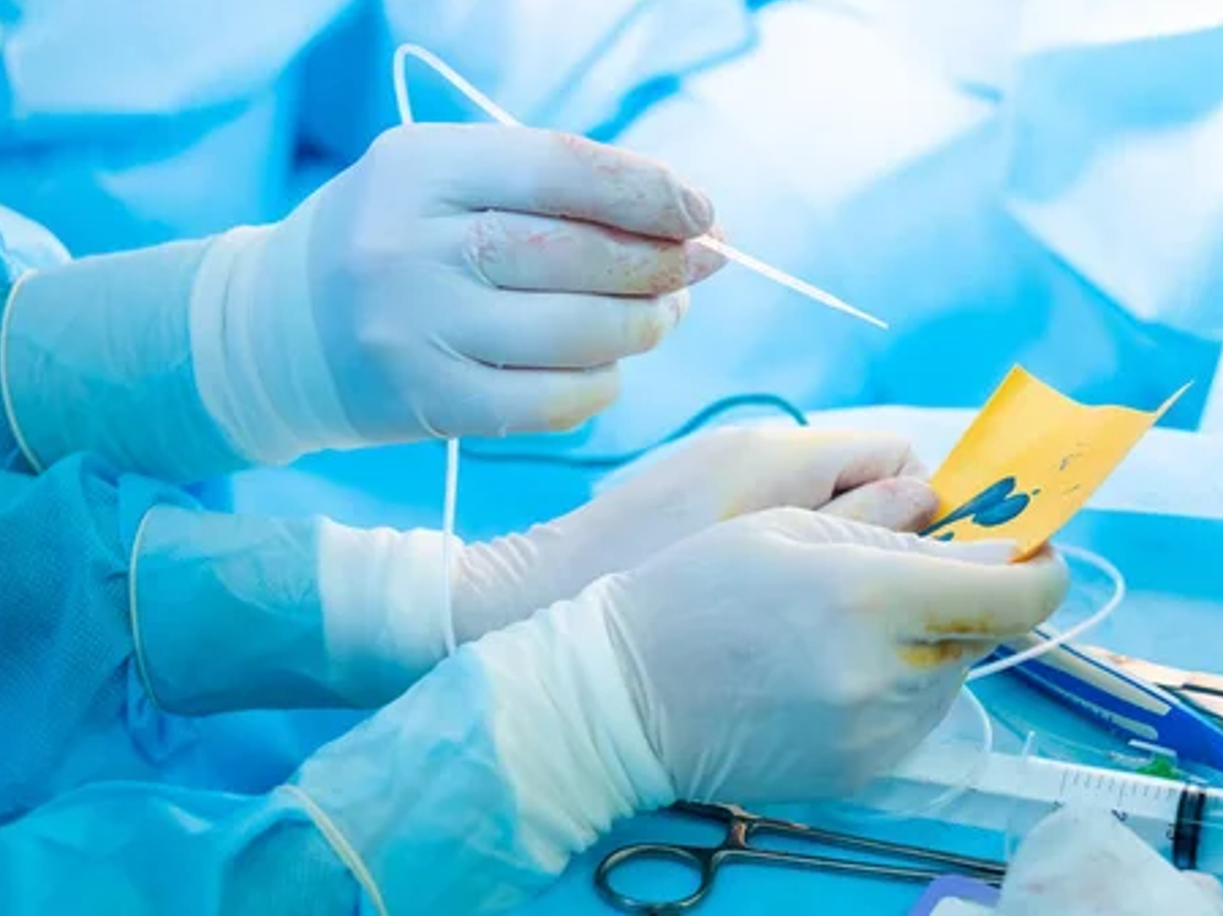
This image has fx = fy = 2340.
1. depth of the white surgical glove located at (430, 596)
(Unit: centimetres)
70.4 centimetres
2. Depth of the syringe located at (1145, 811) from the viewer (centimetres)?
64.3 centimetres
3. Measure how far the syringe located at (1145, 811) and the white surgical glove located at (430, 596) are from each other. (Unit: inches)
8.5 inches
